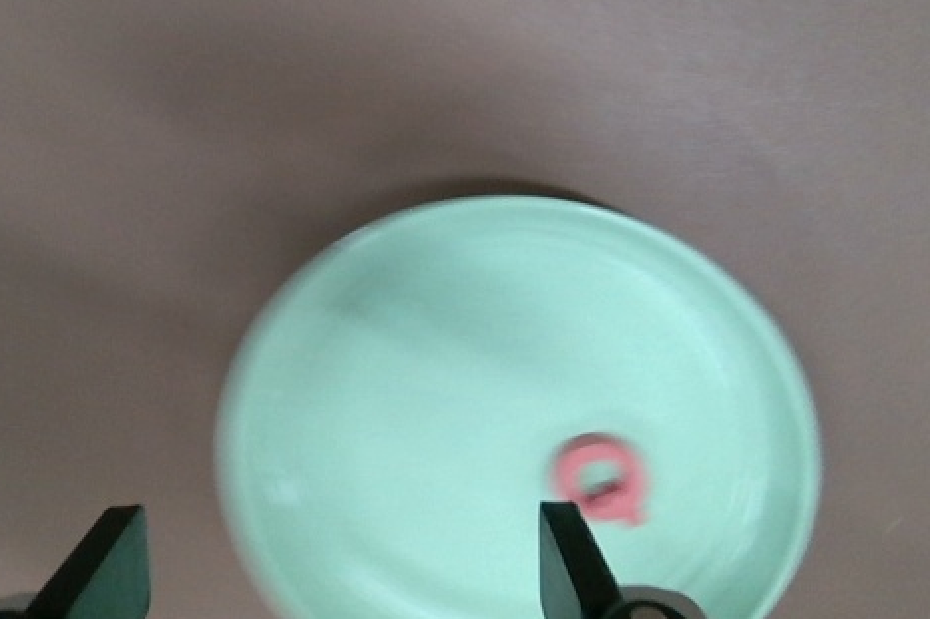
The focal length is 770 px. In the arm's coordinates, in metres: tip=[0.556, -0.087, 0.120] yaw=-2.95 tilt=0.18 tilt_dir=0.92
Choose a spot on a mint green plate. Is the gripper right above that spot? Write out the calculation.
Mint green plate: at (409, 391)
Where the gripper would land: (402, 338)
Offset right in the picture: about 0.002 m
Offset up in the picture: about -0.020 m
Picture right, in the arm's axes = (cos(yaw), sin(yaw)) = (cos(-2.95), sin(-2.95)) = (-0.982, -0.190)
Picture up, in the arm's axes = (-sin(yaw), cos(yaw)) = (0.190, -0.982)
Move = offset right * picture right + offset up * picture up = 0.002 * (-0.982, -0.190) + (-0.020) * (0.190, -0.982) = (-0.006, 0.019) m
Target = tip + move = (0.556, -0.087) + (-0.006, 0.019) = (0.550, -0.068) m
Distance to move = sqrt((-0.006)^2 + 0.019^2) = 0.01992 m
Lined up (within 0.02 m)? 0.01992 < 0.02, so yes
